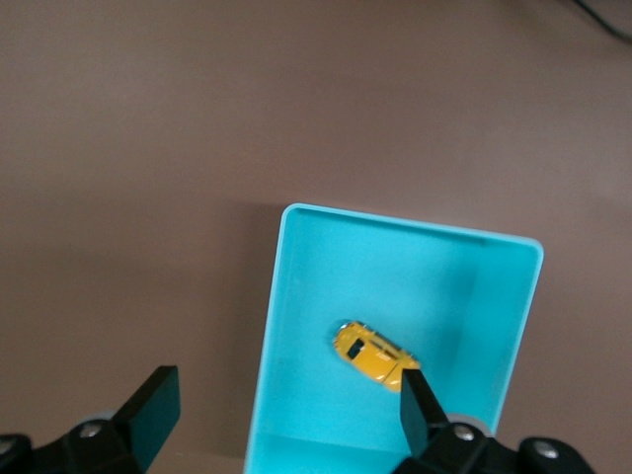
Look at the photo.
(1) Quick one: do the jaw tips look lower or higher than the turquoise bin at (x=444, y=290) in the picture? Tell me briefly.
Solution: The jaw tips are lower in the picture.
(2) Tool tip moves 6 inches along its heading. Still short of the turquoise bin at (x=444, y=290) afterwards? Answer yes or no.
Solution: Yes.
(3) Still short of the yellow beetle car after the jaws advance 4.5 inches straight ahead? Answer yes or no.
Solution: Yes.
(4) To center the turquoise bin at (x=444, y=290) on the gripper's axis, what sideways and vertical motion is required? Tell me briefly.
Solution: Shift 6.4 inches to the right and 1.4 inches down.
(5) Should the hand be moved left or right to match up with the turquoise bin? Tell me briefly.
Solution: Pretty sure it's right.
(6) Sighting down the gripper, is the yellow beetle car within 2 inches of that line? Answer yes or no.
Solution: No.
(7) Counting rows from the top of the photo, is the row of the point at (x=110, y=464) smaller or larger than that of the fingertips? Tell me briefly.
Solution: The row number is larger for the point at (x=110, y=464).
